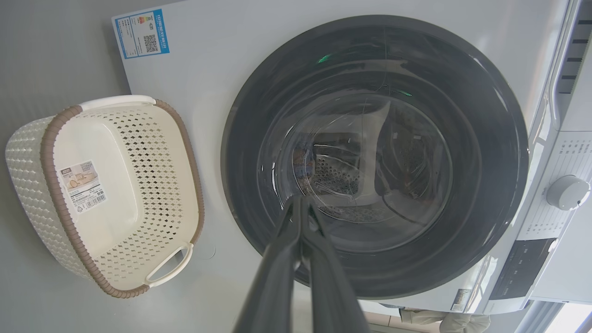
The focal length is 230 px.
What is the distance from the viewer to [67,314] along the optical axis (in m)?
0.346

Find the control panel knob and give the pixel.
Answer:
(567,191)

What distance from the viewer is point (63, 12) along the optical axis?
32.3cm

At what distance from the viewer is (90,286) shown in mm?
384

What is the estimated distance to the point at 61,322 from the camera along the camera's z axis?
1.099 ft
